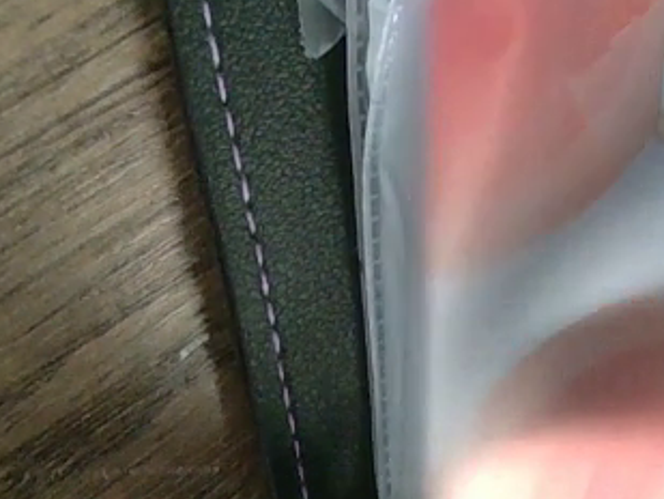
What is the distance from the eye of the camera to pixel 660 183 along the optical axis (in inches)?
3.19

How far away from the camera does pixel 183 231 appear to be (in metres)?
0.079

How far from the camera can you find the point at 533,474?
89 millimetres

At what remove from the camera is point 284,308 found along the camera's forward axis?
82mm

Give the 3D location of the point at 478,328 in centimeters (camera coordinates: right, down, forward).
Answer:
(1.4, 0.8, 8.1)

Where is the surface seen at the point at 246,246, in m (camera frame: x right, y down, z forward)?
(-0.008, 0.000, 0.079)

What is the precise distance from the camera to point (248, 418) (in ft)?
0.281

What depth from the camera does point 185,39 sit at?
0.073 meters

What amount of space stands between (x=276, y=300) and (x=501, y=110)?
0.090 feet

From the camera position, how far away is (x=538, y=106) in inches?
2.96

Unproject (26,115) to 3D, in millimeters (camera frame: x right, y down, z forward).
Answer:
(-24, -11, 71)

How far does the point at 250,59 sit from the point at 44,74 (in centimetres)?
1.7

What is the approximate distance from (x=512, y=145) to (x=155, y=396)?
41 millimetres

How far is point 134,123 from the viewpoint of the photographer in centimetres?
7.5

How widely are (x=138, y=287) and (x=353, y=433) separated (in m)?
0.028

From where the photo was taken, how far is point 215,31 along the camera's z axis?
0.073 metres

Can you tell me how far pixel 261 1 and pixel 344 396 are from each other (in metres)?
0.039

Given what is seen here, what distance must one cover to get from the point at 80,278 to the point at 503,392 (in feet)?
0.138
